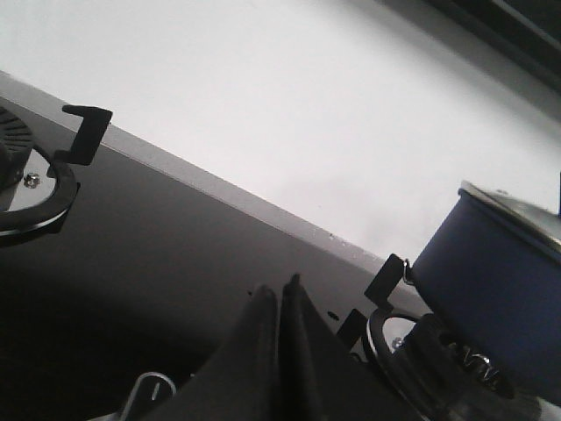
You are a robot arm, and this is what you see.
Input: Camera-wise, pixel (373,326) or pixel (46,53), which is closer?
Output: Pixel (373,326)
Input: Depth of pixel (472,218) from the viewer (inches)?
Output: 12.6 inches
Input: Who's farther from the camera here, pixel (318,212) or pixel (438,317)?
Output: Pixel (318,212)
